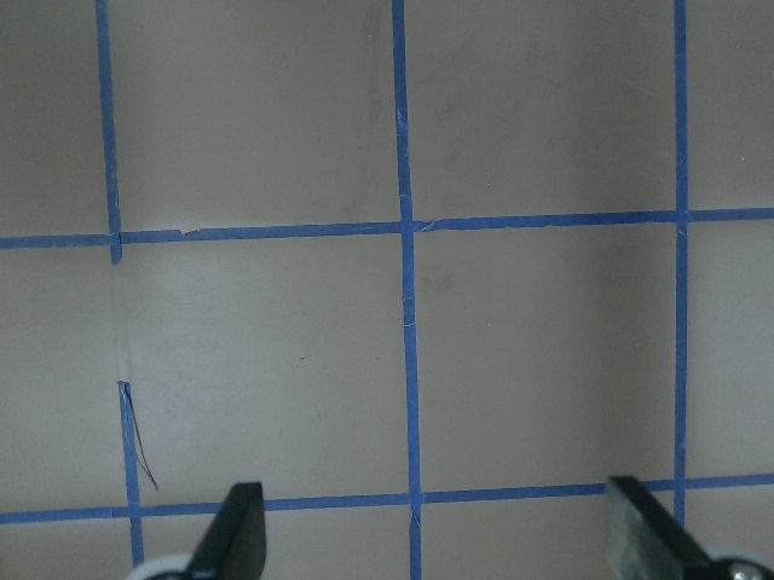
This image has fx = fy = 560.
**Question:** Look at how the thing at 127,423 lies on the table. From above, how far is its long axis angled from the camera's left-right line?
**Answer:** roughly 88 deg

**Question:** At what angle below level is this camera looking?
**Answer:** roughly 85 deg

